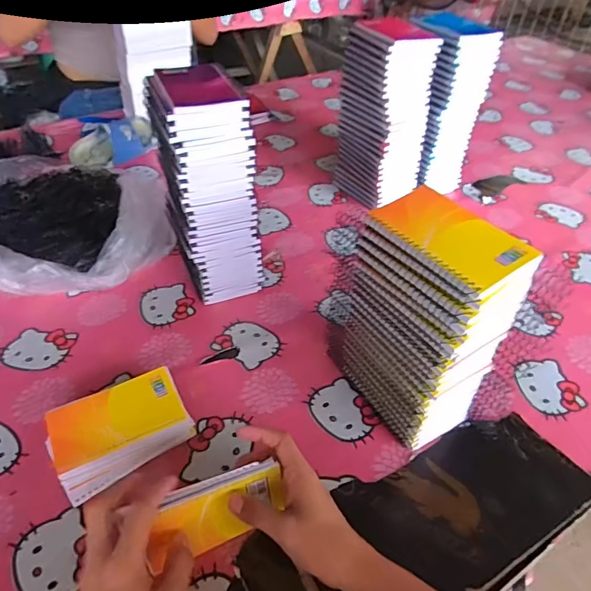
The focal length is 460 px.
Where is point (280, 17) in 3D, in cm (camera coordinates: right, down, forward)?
(-7.3, -138.8, 229.8)

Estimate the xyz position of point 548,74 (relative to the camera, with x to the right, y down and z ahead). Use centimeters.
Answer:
(85.3, -74.4, 155.0)

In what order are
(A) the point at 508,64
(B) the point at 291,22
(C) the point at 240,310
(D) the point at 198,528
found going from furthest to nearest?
(B) the point at 291,22, (A) the point at 508,64, (C) the point at 240,310, (D) the point at 198,528

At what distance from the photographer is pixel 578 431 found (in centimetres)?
54.2

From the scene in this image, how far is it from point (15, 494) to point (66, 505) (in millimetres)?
60

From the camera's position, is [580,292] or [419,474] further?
[580,292]

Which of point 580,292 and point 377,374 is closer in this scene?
point 377,374

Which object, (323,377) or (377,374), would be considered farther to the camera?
(323,377)

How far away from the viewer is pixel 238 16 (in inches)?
86.10

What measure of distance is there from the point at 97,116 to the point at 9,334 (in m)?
0.746

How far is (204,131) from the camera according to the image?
0.512 m

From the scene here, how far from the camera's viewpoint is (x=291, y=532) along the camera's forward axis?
373 millimetres

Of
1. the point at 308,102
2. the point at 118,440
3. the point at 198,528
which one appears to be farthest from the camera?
the point at 308,102

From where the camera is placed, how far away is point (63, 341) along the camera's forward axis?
0.625 meters

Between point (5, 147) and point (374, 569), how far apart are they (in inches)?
44.36

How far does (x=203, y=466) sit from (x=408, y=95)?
632mm

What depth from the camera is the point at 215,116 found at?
50.8cm

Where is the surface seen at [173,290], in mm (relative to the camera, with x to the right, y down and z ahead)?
(-187, -7, 706)

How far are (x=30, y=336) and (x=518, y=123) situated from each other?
118.8 cm

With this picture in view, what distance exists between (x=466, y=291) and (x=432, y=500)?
0.251 m

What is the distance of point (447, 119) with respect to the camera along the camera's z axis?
79.5 cm

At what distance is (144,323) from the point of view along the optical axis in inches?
25.60

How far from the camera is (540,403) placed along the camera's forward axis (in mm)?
567
